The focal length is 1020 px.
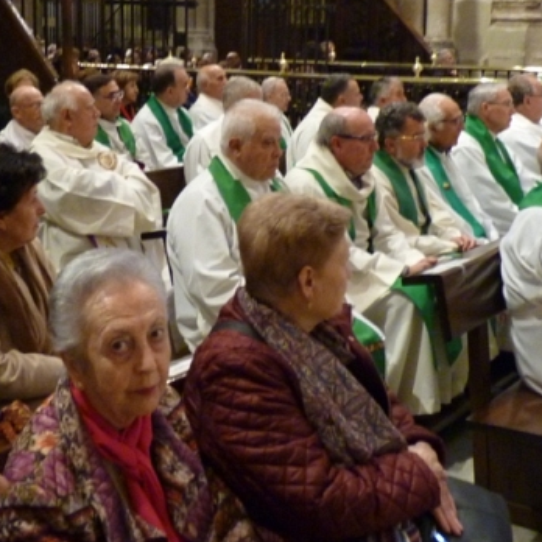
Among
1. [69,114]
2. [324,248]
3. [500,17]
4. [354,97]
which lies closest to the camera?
[324,248]

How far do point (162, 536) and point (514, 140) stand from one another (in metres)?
5.72

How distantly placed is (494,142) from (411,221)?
156cm

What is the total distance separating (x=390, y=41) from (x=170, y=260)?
329 inches

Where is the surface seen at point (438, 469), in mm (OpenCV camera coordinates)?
(388, 459, 2423)

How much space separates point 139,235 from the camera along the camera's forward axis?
479 centimetres

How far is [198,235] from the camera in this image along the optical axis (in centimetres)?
399

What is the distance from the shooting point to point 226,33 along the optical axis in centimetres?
1540

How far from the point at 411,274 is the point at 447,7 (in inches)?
379

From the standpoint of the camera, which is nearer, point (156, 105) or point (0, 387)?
point (0, 387)

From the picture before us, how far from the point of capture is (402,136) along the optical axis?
194 inches

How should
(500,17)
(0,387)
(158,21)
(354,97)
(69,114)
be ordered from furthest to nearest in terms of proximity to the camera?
1. (158,21)
2. (500,17)
3. (354,97)
4. (69,114)
5. (0,387)

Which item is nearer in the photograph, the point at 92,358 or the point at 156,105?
the point at 92,358

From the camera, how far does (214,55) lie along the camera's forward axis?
9859 mm

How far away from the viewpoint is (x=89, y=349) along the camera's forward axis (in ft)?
6.21

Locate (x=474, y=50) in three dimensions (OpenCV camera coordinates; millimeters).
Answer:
(2537, -2750, 12646)

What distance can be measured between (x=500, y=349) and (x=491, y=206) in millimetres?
1333

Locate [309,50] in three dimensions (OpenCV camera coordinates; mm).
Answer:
(435, -2500, 11432)

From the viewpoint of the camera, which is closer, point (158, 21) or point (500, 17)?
point (500, 17)

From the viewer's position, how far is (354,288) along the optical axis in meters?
4.31

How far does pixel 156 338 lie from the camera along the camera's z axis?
6.40ft

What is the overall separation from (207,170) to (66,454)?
244 centimetres

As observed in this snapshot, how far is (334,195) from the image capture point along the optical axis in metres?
4.49
